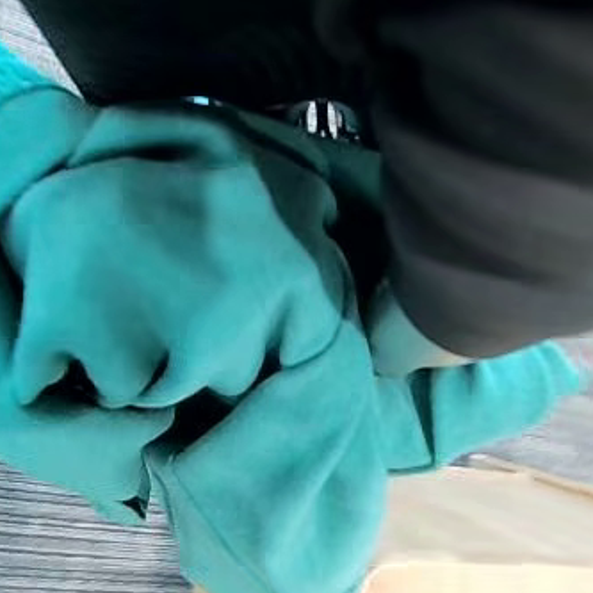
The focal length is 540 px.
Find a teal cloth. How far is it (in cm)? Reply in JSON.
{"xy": [125, 353], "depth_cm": 7.1}
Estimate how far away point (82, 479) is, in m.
0.091
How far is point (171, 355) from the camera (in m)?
0.072
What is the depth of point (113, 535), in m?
0.624
